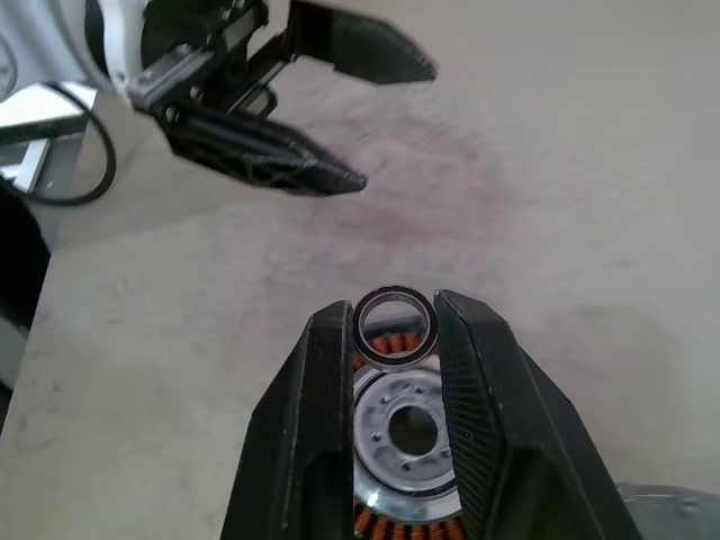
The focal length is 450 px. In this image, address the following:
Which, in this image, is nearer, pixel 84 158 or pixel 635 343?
pixel 635 343

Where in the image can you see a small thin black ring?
[393,326]

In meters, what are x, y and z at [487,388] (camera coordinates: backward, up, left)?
(-0.066, -0.017, -0.020)

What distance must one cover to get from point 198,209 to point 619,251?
0.24m

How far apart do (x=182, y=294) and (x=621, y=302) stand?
220 millimetres

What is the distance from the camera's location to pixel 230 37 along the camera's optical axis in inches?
6.90

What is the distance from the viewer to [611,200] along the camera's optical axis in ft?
0.84

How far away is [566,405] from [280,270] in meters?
0.19

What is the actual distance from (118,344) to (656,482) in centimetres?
23.5

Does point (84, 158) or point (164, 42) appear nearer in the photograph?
point (164, 42)

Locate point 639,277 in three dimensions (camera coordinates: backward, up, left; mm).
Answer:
(-222, -3, -144)

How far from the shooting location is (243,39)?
18.6 cm

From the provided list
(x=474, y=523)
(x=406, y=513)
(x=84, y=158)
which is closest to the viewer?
(x=474, y=523)

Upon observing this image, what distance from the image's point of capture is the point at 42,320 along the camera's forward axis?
0.23 metres

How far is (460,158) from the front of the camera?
0.29 metres

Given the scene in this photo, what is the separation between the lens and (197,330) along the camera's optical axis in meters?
0.22

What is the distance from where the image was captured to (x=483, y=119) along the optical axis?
30.7cm

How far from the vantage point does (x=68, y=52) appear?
0.556 ft
